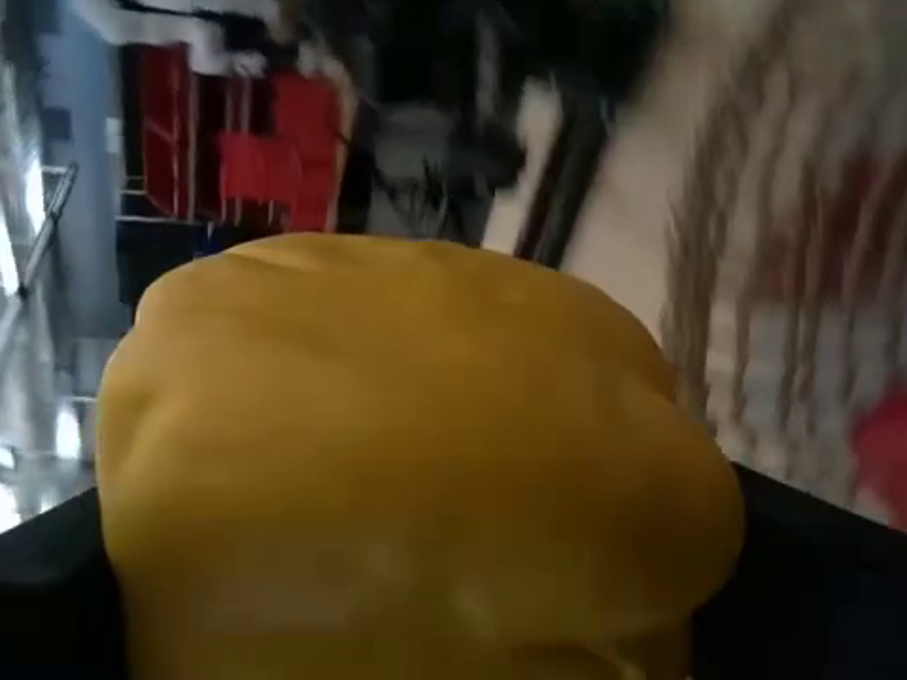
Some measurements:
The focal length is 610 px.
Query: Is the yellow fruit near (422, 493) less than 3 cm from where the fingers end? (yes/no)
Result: No.
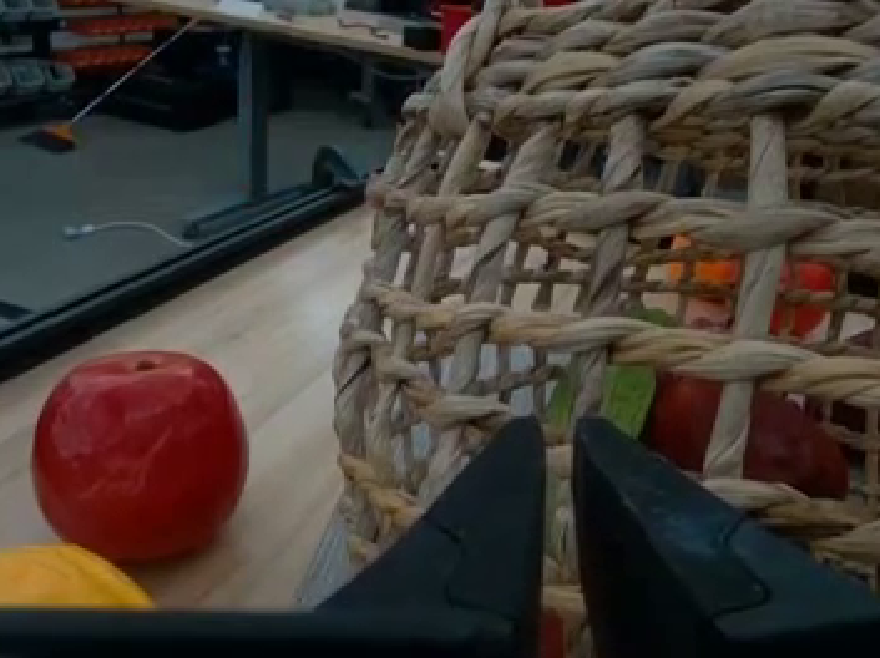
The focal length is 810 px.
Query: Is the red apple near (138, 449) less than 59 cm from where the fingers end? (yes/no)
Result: Yes.
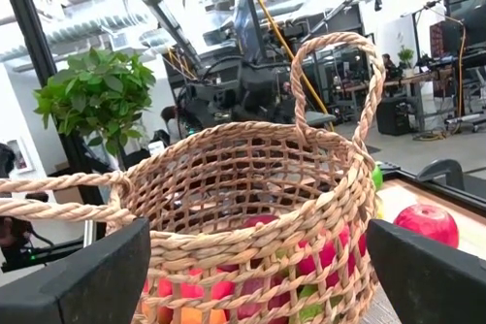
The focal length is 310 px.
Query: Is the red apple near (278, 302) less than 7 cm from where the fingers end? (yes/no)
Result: No.
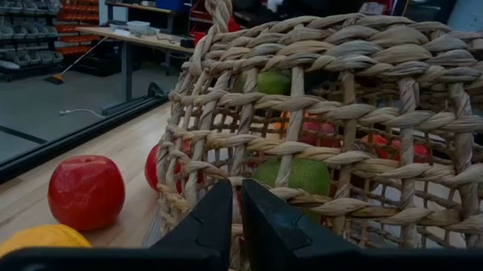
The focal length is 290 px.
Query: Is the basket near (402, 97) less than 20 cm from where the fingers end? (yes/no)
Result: Yes.
